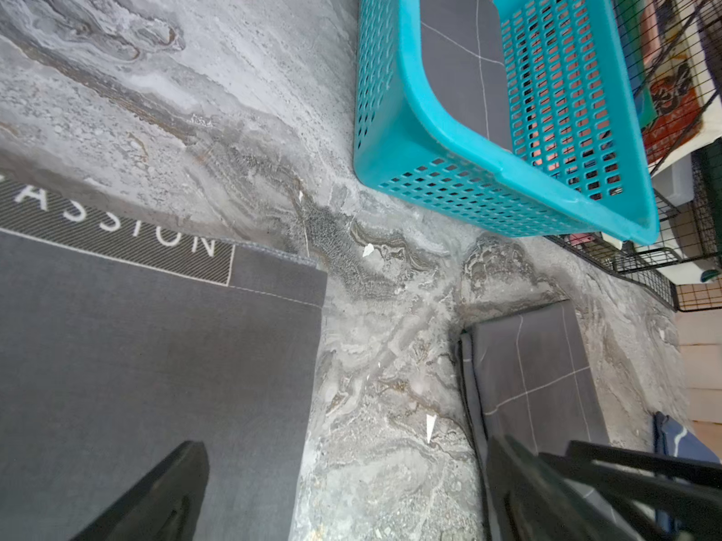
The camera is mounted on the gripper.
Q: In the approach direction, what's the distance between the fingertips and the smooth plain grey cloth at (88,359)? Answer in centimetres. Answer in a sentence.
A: Along the gripper's pointing direction, the smooth plain grey cloth at (88,359) lies ahead of the fingertips by 3.8 centimetres.
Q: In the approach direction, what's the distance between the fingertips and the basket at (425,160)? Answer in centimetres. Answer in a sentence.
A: Along the gripper's pointing direction, the basket at (425,160) lies ahead of the fingertips by 12.1 centimetres.
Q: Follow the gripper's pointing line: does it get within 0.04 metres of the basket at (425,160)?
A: no
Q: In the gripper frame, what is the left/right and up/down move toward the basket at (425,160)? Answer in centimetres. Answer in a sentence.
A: To line the gripper up with the basket at (425,160) in its own frame, it should move 4.4 centimetres to the right and 6.4 centimetres up.
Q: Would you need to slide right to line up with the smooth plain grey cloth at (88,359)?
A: no
